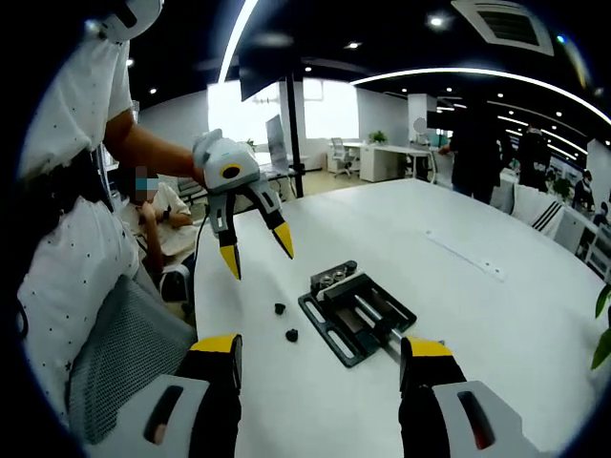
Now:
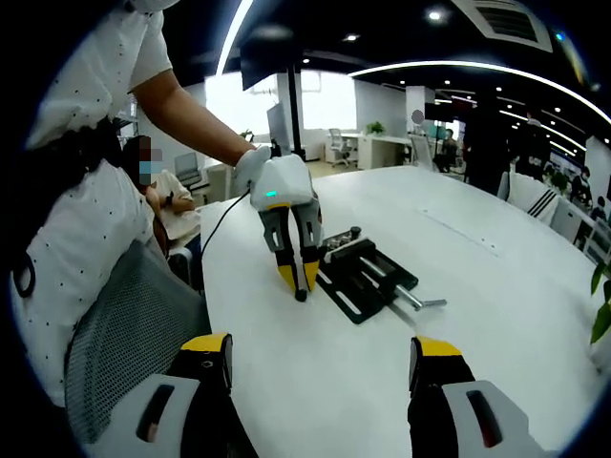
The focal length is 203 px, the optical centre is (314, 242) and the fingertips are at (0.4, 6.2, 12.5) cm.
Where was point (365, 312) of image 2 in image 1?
[358, 355]
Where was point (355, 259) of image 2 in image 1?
[350, 297]
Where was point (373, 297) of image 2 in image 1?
[367, 340]
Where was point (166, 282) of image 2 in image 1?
[156, 318]
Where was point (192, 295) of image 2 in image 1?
[183, 329]
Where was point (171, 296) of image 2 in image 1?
[161, 332]
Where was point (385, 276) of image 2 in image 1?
[380, 319]
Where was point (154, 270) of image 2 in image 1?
[142, 305]
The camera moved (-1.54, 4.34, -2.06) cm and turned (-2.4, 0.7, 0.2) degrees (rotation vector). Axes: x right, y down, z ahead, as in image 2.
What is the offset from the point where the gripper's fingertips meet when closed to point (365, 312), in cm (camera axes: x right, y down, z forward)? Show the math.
Match in image 1: (358, 355)
Lens distortion: too large to triangulate
Estimated depth ≈ 26.4 cm
Right of the camera ≈ 7.0 cm
Down from the camera ≈ 9.7 cm
Offset = (right, down, depth) - fingertips = (7.0, 9.7, 26.4) - (0.4, 6.2, 12.5) = (6.6, 3.5, 13.9) cm
Would closing now pinch that exact spot? no
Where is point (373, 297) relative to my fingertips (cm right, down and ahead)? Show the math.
Match in image 1: (367, 340)
Lens distortion: too large to triangulate
Estimated depth ≈ 26.7 cm
Right of the camera ≈ 8.2 cm
Down from the camera ≈ 7.6 cm
Offset = (right, down, depth) - fingertips = (8.2, 7.6, 26.7) - (0.4, 6.2, 12.5) = (7.8, 1.4, 14.2) cm
Would closing now pinch that exact spot? no
